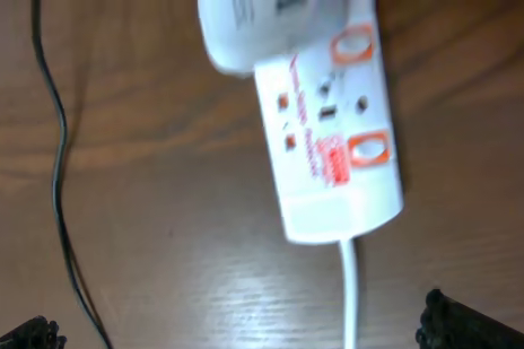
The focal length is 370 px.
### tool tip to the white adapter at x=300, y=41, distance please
approx. 13.3 centimetres

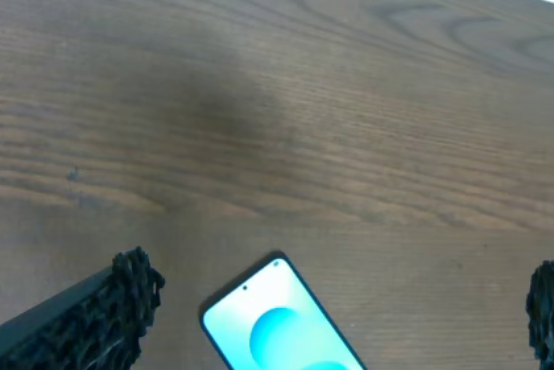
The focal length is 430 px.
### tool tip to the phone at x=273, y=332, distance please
approx. 23.9 centimetres

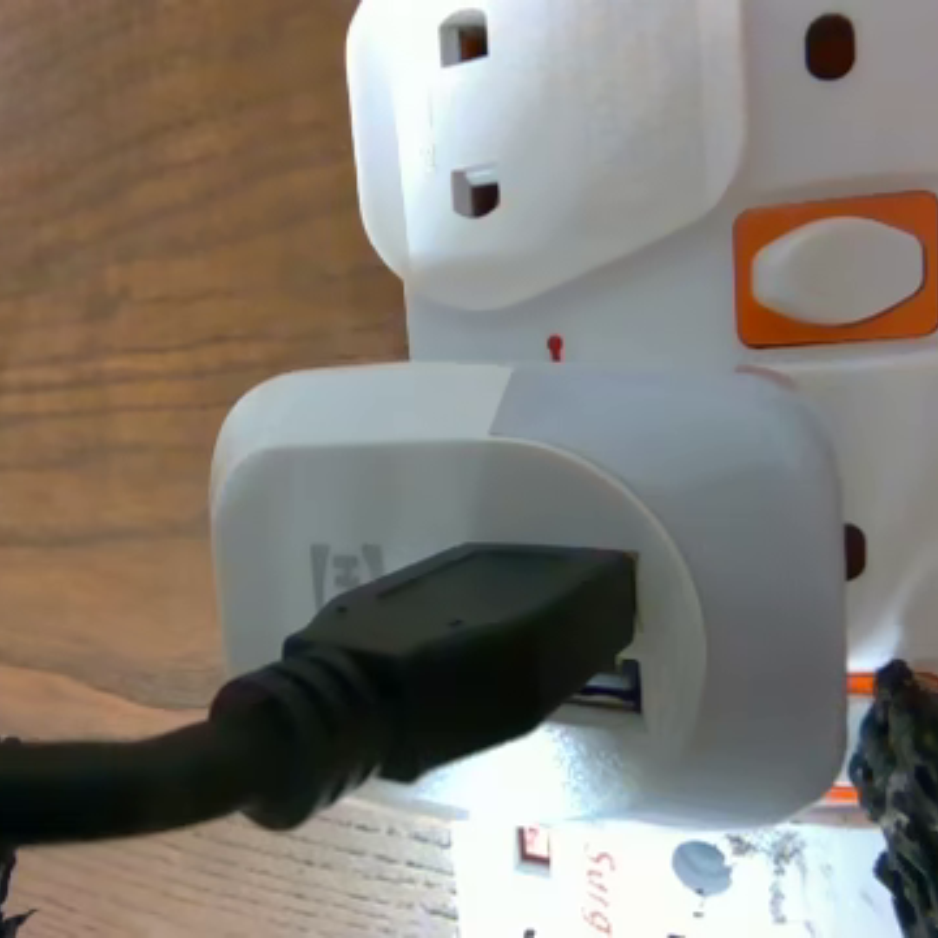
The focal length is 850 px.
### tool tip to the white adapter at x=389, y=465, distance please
approx. 3.8 centimetres

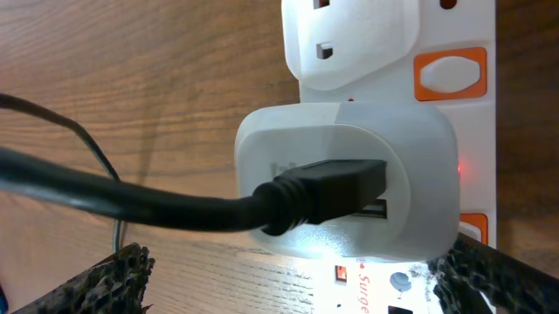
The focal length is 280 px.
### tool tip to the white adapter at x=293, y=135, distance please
approx. 4.3 centimetres

